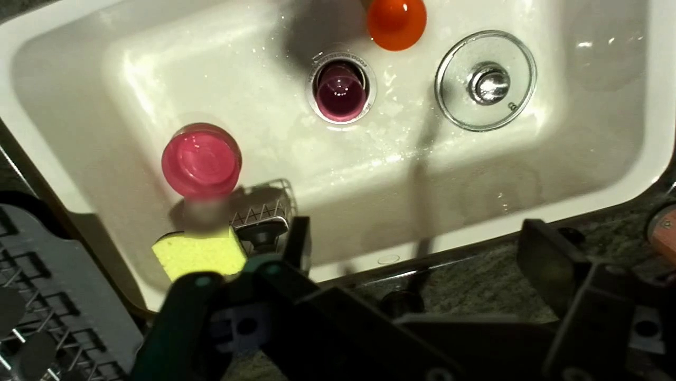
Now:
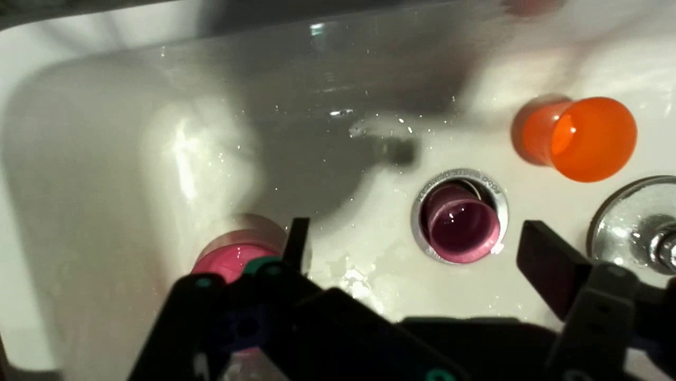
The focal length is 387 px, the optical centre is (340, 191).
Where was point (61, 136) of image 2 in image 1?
[49, 81]
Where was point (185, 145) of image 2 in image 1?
[133, 70]
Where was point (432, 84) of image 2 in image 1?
out of view
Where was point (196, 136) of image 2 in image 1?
[140, 61]
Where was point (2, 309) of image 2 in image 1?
[54, 183]
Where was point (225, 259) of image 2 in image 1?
[185, 145]
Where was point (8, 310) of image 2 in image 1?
[57, 184]
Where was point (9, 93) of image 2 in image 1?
[11, 63]
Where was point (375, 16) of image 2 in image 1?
out of view
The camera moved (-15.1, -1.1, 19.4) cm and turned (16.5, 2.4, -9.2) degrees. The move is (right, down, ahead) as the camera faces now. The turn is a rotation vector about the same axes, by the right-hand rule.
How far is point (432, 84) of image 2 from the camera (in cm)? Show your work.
Same point in image 1: out of view, so can't triangulate
Estimated depth ≈ 41.5 cm
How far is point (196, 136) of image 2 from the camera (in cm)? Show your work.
Same point in image 1: (140, 61)
Lens distortion: small
Without the rotation = (140, 61) rotated by (-16.5, -2.4, 9.2) degrees = (146, 145)
Parallax in x = 146 − 196 = -50 px
Pixels from centre = 146 − 340 = -194 px
Depth = (focal length × move right − pixels from centre × move ahead) / parallax = (387 × (-15.1) − (-194) × 19.4) / (-50) = (-5843.7 − (-3763.6)) / (-50) = -2080.1 / (-50) = 41.6 cm
